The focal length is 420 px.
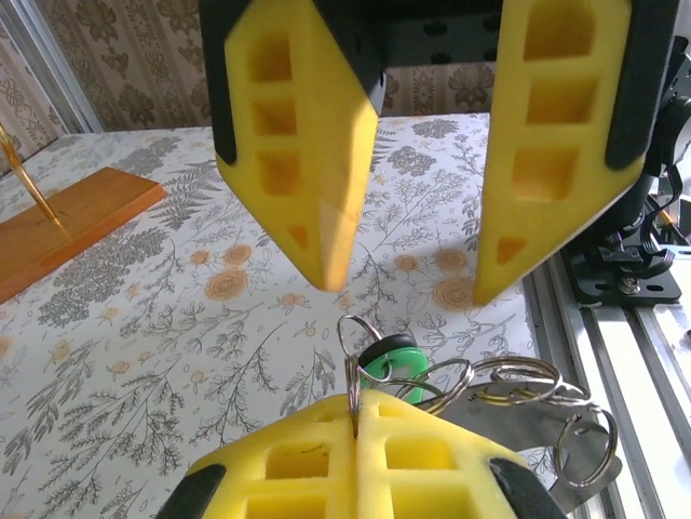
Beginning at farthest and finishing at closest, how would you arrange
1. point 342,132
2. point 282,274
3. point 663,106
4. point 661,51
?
point 282,274, point 663,106, point 342,132, point 661,51

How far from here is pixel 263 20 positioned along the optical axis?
0.278 ft

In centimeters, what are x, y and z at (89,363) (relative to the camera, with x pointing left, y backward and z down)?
(20.6, -33.1, 8.2)

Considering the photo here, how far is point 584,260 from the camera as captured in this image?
0.34 m

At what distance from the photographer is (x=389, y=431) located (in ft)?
0.24

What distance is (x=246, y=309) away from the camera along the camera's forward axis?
13.93 inches

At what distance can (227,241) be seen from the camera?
0.43 metres

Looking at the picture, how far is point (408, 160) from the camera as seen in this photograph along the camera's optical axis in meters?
0.51

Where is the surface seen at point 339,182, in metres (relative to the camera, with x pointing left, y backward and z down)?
(0.002, -0.102, -0.019)

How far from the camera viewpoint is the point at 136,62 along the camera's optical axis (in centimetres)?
67.4

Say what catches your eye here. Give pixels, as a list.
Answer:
- keyring [348,362]

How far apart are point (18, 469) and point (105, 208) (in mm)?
292

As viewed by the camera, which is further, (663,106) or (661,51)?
(663,106)

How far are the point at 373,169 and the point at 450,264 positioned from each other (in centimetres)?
18.8

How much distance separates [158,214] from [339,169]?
44.3cm

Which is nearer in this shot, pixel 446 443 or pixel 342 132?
pixel 446 443

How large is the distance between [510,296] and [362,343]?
122 mm

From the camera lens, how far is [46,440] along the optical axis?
28.4 cm
